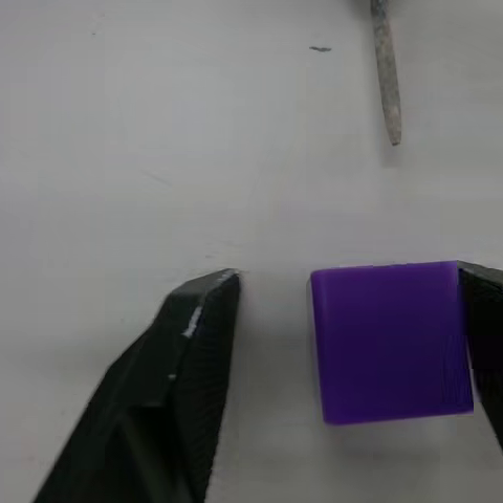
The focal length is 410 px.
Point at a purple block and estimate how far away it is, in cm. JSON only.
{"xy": [391, 341], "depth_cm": 8.3}
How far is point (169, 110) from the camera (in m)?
0.110
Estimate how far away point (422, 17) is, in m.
0.119
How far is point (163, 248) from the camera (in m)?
0.102
